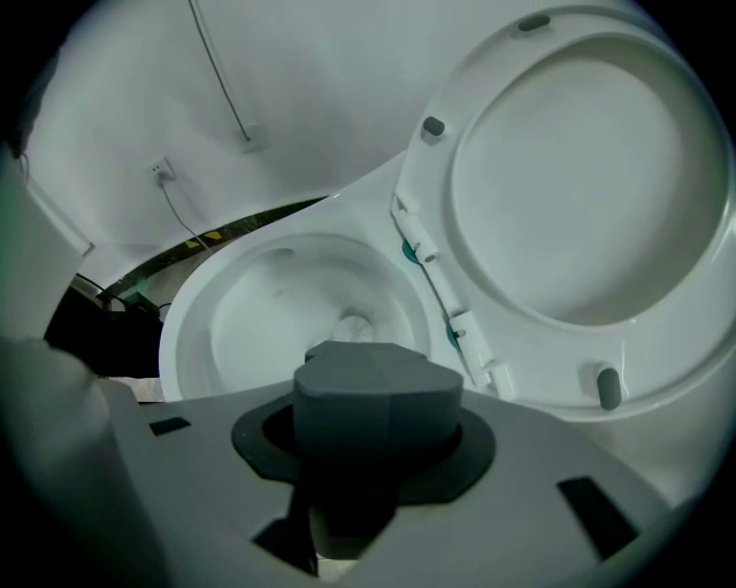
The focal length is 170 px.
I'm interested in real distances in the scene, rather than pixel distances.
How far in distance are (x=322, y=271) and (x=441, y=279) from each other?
0.689ft

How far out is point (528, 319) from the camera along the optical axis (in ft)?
0.426

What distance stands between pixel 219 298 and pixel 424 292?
327mm

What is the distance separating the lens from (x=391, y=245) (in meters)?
0.271

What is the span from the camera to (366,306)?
1.150 ft

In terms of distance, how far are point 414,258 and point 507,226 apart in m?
0.133

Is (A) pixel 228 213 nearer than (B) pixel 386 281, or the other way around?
(B) pixel 386 281

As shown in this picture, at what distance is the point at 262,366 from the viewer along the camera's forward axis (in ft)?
0.919

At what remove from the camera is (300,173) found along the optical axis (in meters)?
0.593

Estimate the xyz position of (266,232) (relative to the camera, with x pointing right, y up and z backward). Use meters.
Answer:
(-0.162, 0.095, -0.244)

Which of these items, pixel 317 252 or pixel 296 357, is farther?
pixel 296 357

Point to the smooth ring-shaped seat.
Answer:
[539, 350]

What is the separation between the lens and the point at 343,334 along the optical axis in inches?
17.47

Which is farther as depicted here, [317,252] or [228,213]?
[228,213]

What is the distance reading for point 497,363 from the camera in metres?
0.161

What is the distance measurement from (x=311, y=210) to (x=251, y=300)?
19.0cm

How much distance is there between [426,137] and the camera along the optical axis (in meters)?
0.179

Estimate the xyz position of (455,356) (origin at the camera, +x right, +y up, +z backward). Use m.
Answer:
(0.114, -0.084, -0.208)
